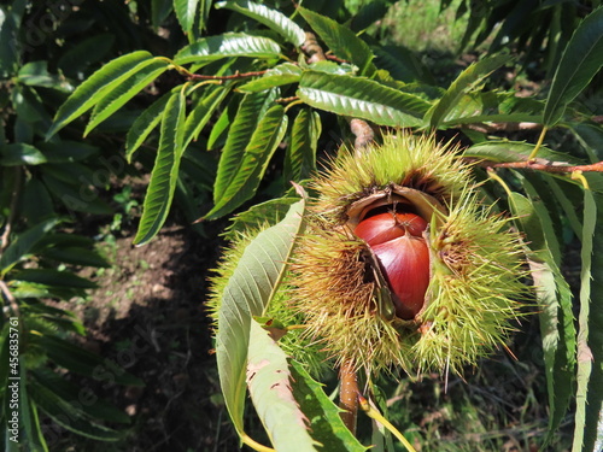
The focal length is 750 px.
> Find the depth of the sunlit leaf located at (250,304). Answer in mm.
247 mm
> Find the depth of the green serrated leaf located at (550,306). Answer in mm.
259 mm
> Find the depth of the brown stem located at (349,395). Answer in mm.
249 mm
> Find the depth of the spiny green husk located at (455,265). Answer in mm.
244 mm
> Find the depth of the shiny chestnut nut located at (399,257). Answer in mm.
249 mm
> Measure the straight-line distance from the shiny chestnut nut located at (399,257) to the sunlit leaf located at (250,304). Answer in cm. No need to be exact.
5 cm
